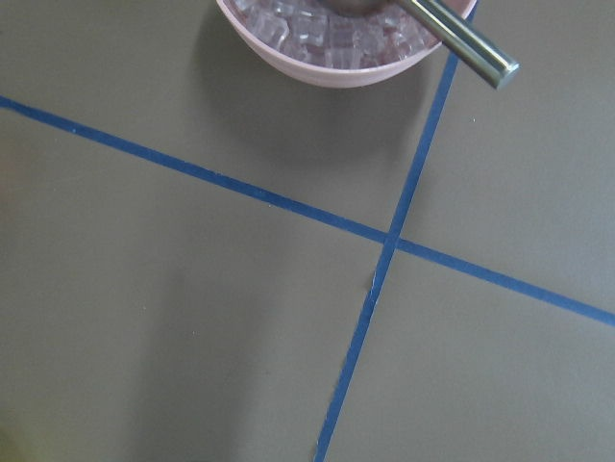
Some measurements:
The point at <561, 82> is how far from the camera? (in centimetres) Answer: In camera coordinates, the point at <561, 82> has a depth of 39.9 cm.
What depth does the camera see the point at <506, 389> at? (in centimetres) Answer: The distance between the camera and the point at <506, 389> comes out to 37.8 cm.
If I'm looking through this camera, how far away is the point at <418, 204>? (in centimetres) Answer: The point at <418, 204> is at a depth of 38.7 cm.
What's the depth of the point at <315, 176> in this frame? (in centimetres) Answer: The distance from the camera to the point at <315, 176> is 38.6 cm.
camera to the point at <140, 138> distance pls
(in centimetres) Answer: Seen from the camera, the point at <140, 138> lies at a depth of 38.4 cm.
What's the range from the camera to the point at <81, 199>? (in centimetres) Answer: Seen from the camera, the point at <81, 199> lies at a depth of 37.9 cm.
